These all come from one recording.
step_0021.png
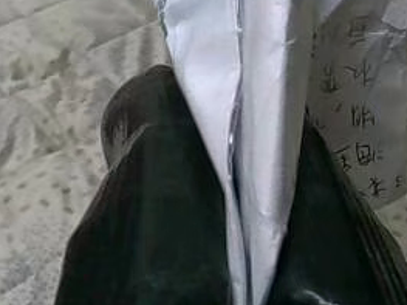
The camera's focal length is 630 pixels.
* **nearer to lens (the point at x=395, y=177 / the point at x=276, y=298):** The point at x=276, y=298
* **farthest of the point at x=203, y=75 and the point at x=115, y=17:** The point at x=115, y=17
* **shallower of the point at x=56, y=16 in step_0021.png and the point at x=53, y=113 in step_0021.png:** The point at x=53, y=113 in step_0021.png
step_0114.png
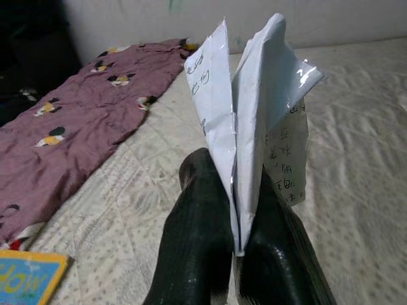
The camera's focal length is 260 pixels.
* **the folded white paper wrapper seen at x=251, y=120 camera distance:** 65 mm
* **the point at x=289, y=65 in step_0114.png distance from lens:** 77 mm
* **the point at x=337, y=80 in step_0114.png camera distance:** 868 mm
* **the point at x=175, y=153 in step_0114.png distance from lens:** 697 mm
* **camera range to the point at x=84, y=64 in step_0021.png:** 667 mm
